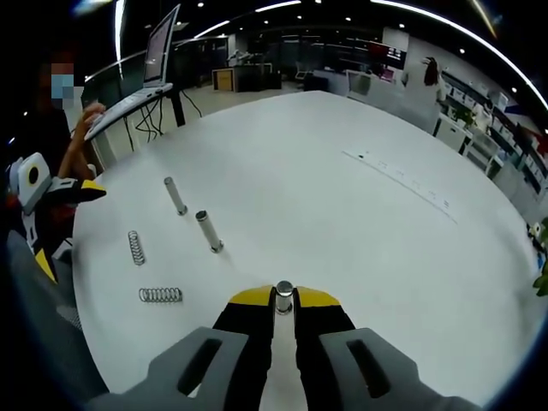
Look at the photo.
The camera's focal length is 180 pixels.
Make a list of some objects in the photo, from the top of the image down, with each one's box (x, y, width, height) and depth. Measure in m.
office chair: [295, 62, 17, 18]; 3.696 m
wooden cabinet: [213, 68, 22, 23]; 3.785 m
clear plastic ruler: [342, 151, 115, 72]; 0.319 m
metal spring: [128, 230, 18, 35]; 0.180 m
metal spring: [139, 288, 43, 15]; 0.143 m

